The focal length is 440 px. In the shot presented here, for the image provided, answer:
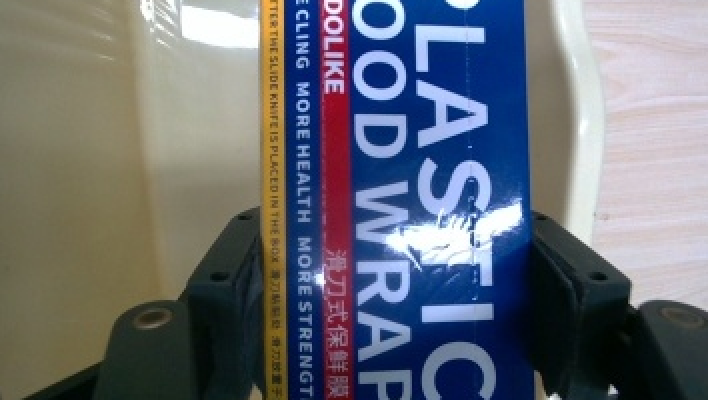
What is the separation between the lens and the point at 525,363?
0.278ft

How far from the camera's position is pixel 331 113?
8.3cm

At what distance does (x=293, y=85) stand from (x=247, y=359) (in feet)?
0.166

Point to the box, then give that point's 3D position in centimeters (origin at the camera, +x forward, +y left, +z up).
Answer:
[421,121], at (8.4, -1.3, 1.5)

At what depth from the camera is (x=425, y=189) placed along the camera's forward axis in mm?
83

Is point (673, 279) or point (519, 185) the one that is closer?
point (519, 185)

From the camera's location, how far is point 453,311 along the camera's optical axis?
0.272ft

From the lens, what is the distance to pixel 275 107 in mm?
82

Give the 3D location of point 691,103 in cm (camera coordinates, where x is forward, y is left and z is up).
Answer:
(29.8, -22.8, 6.6)

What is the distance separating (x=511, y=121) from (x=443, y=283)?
0.113 feet

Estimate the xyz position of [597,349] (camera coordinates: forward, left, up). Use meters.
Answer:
(0.073, -0.041, -0.025)

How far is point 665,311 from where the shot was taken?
6.8cm

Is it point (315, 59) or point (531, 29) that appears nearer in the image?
point (315, 59)

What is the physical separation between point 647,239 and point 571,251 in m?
0.293

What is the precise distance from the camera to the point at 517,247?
8.5 centimetres

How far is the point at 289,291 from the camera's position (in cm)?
8.1

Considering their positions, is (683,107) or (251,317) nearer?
(251,317)
